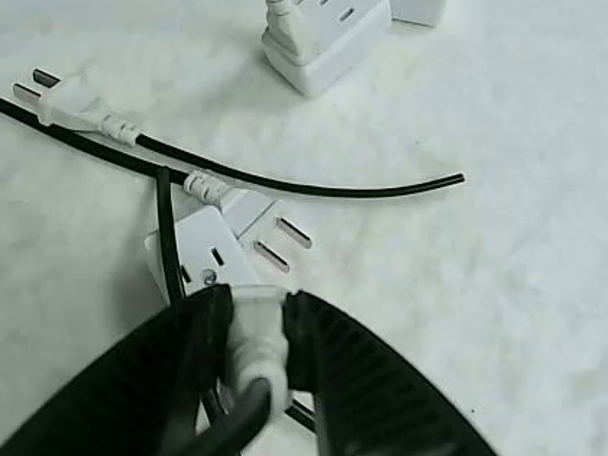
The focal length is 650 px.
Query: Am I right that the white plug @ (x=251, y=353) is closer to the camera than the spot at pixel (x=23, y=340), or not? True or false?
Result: True
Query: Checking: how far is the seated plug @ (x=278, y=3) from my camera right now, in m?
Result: 0.227 meters
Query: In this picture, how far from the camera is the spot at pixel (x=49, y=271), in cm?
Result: 23.2 centimeters
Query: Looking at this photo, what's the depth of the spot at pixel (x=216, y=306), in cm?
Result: 12.6 centimeters
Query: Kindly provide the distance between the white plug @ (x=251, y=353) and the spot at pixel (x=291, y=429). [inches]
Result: 3.9 inches
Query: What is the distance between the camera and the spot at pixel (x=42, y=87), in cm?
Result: 26.9 centimeters
